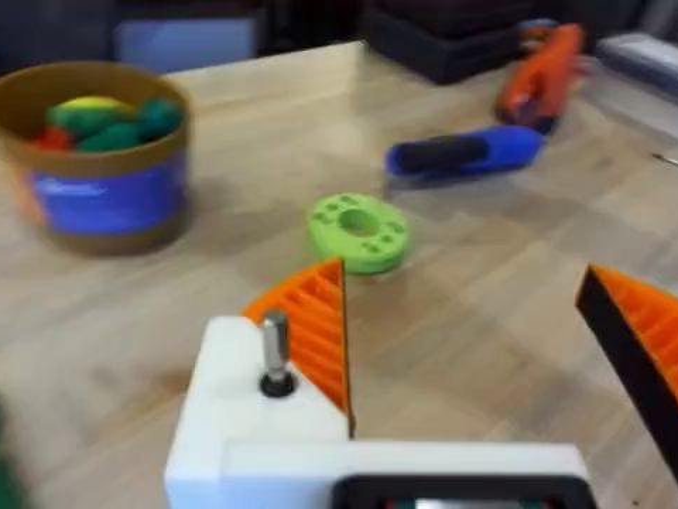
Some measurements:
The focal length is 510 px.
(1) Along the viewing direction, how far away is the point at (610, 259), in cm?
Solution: about 49.5 centimeters
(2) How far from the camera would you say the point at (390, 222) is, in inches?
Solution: about 17.6 inches
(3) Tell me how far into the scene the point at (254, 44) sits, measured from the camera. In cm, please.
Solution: about 245.8 centimeters
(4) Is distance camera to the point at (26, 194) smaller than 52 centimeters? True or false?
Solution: true
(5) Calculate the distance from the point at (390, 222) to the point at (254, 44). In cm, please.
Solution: about 227.6 centimeters
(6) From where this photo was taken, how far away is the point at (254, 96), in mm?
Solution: about 626 millimeters
